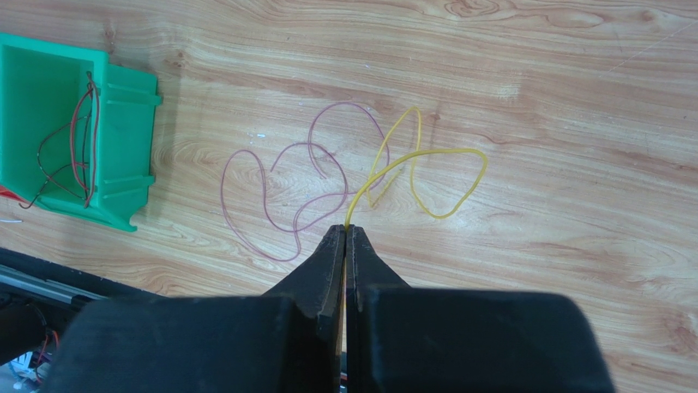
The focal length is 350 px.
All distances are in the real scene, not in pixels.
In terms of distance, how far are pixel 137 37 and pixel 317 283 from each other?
0.42 meters

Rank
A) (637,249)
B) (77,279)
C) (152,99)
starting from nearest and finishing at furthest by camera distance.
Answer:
(637,249), (152,99), (77,279)

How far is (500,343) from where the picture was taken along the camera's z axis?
0.103 feet

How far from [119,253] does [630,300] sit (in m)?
0.54

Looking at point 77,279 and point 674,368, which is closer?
point 674,368

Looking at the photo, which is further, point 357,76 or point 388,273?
point 357,76

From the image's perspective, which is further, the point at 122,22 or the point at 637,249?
the point at 122,22

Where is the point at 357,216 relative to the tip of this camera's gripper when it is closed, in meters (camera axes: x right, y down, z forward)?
(0.014, 0.005, 0.207)

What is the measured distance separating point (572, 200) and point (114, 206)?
43.6cm

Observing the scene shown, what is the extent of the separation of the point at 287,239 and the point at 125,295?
0.758ft

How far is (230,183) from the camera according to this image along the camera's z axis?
381 mm

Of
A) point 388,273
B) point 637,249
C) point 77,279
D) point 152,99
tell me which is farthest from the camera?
point 77,279

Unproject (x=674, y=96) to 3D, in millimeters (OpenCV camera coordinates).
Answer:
(272, -82, 287)

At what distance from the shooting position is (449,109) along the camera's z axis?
1.067 ft

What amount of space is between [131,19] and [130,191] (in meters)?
0.19

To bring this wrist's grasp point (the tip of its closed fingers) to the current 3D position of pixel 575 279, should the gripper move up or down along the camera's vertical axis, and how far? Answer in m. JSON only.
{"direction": "down", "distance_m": 0.061}

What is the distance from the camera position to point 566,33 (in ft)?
0.97

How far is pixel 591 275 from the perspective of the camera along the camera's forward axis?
0.32 m

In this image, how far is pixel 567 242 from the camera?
31.9 cm

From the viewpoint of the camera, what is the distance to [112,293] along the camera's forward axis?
43.8 cm

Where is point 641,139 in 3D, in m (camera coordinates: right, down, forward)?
(0.253, -0.048, 0.296)

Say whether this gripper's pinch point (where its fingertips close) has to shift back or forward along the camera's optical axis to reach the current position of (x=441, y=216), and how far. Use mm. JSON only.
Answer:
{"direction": "forward", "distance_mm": 190}

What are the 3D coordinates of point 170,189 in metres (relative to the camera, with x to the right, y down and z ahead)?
(-0.198, -0.007, 0.398)

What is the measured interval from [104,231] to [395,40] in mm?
401

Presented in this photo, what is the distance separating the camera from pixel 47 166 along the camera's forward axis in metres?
0.38

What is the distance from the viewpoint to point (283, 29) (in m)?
0.35

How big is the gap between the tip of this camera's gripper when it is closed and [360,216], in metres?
0.21
